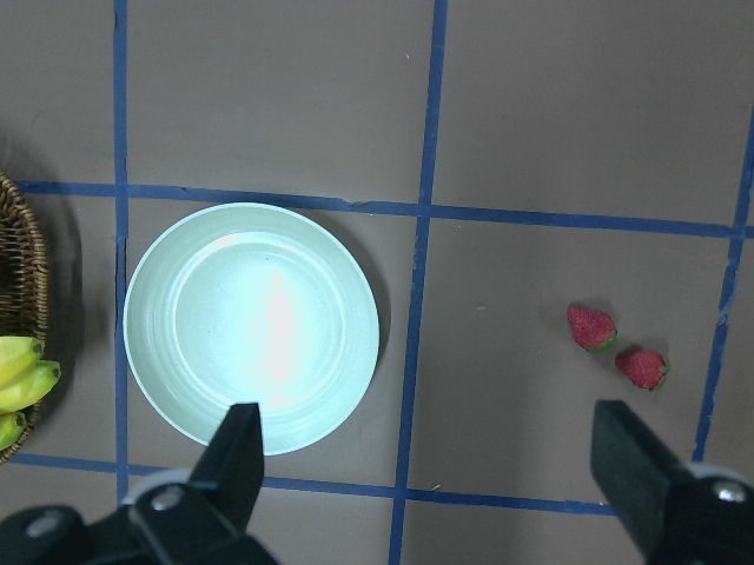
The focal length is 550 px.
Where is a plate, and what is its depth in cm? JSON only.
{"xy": [250, 305], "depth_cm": 43.4}
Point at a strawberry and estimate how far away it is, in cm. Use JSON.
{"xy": [593, 328], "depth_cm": 40.6}
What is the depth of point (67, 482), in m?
0.474
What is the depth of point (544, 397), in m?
0.444
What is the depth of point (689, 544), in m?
0.081
